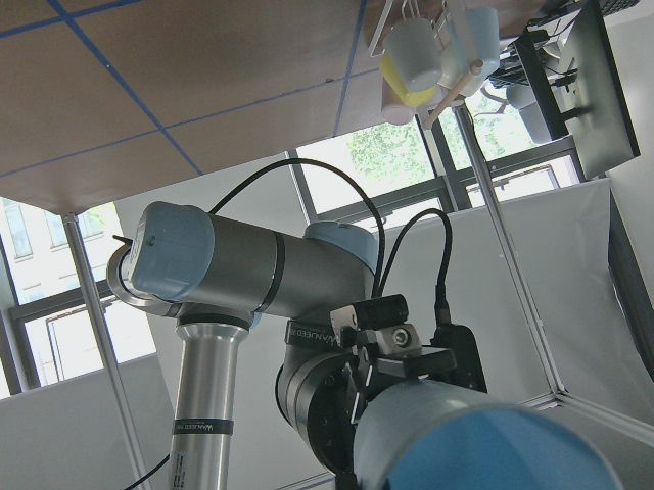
Quick one: how much further out is pixel 416,37 than pixel 150,276?
A) 60.5 cm
B) 31.7 cm
=> B
Is the separation between pixel 191,452 and the camera under 20 cm?
A) Yes
B) No
=> B
Depth reading at pixel 131,54?
A) 38.9 cm
B) 22.3 cm
C) 67.6 cm
D) 117.7 cm
=> C
what is distance of pixel 593,263 to the camera
A) 507.6 cm
B) 927.4 cm
C) 1694.2 cm
D) 277.9 cm
=> D
Identify whichever of pixel 377,313 and pixel 318,443 lies farther from the camera.
A) pixel 377,313
B) pixel 318,443
=> B
